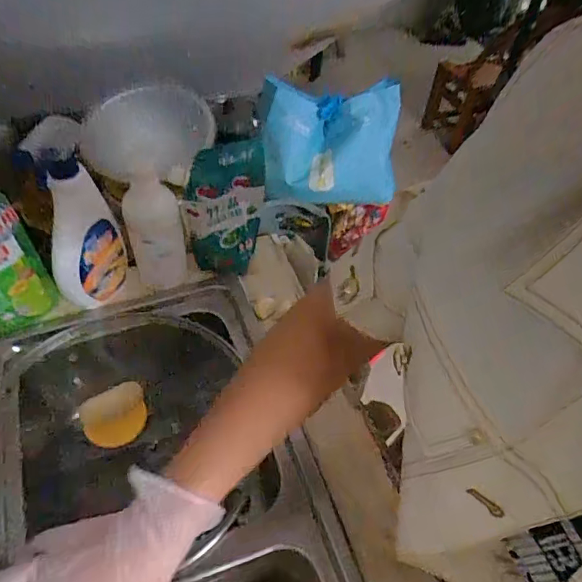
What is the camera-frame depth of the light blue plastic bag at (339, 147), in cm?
106.9
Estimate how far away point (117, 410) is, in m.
0.516
